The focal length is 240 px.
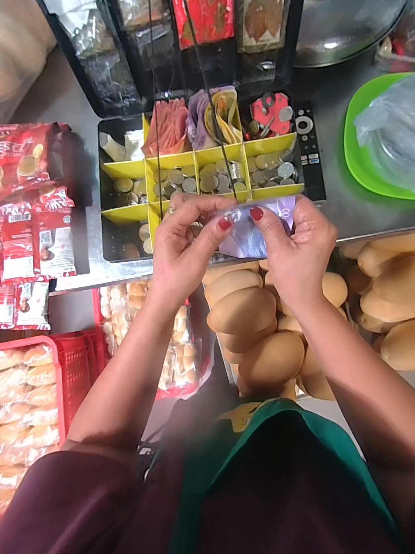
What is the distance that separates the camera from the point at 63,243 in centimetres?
38.7

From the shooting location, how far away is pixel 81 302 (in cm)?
125.6

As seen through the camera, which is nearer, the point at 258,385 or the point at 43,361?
the point at 258,385

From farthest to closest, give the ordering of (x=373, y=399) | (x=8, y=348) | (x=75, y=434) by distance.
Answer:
(x=8, y=348), (x=75, y=434), (x=373, y=399)

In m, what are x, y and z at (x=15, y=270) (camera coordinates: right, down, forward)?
(-0.319, -0.011, 0.392)

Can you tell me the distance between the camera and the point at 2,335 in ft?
3.962

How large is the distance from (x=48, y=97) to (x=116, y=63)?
0.697 ft

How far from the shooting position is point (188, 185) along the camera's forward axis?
36.7 cm

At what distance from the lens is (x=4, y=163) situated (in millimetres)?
367

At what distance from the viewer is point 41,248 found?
1.258 feet

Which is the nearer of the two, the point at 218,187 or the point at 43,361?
the point at 218,187

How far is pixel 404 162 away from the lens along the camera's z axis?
30.2 cm

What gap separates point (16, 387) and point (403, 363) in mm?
1033

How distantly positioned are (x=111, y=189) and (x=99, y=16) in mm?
204

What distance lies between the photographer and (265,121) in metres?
0.354

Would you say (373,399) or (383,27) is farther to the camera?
(383,27)

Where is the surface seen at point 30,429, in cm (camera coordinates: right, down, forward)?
(-52.7, 45.3, 70.4)

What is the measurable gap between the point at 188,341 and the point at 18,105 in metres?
0.707

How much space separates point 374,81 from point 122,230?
17.09 inches

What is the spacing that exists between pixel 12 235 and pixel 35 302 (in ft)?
0.380

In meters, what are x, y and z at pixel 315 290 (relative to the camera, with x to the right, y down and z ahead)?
(0.105, 0.013, 0.231)

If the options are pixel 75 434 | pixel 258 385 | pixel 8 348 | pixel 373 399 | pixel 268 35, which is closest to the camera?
pixel 373 399

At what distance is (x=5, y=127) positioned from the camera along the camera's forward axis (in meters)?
0.401
